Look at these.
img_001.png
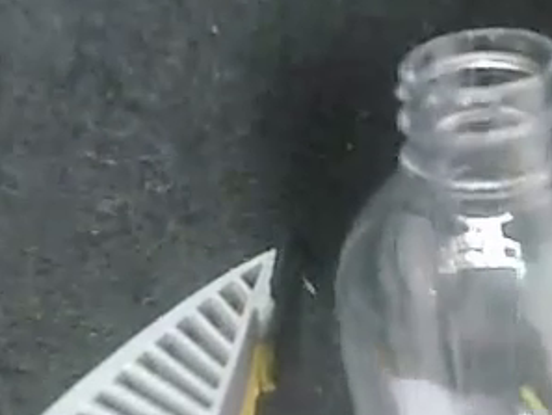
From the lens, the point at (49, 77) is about 0.11 m away.
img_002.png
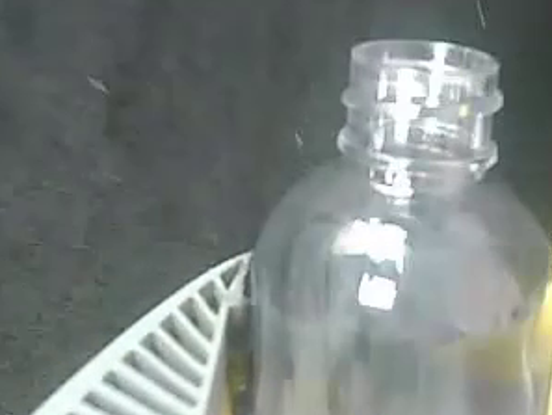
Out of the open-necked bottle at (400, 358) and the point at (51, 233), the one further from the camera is the point at (51, 233).
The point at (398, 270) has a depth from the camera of 0.10 m.
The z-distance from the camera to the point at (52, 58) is 0.19 m.
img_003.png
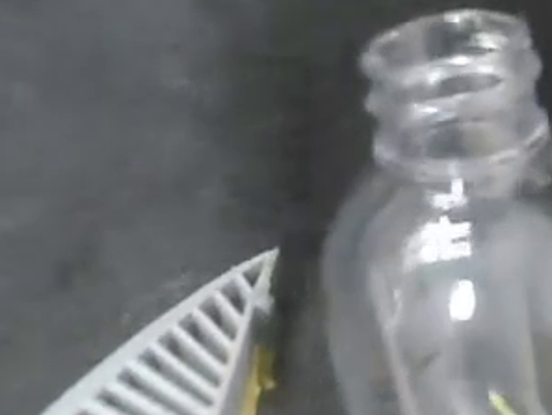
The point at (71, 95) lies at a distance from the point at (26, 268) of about 0.03 m.
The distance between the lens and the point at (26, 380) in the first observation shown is 0.14 m.
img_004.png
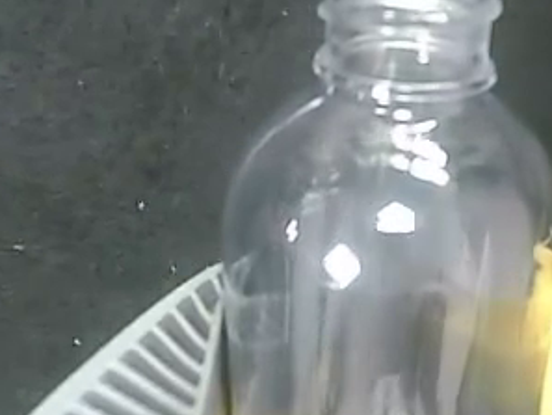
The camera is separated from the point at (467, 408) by 0.11 m.
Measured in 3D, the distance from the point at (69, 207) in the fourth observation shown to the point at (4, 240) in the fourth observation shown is 0.02 m.
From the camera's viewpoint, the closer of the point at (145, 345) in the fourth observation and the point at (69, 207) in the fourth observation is the point at (145, 345) in the fourth observation.
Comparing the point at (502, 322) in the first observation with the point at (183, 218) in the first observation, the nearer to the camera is the point at (502, 322) in the first observation.
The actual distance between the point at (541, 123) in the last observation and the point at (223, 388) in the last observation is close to 0.10 m.
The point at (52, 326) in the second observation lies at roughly 0.22 m from the camera.
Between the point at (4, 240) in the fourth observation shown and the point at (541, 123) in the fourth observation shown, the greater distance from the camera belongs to the point at (4, 240) in the fourth observation shown.
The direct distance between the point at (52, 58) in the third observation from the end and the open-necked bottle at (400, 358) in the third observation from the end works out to 0.12 m.
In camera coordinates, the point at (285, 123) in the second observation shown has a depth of 0.19 m.
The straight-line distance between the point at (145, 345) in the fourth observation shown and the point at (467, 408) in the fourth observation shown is 0.04 m.
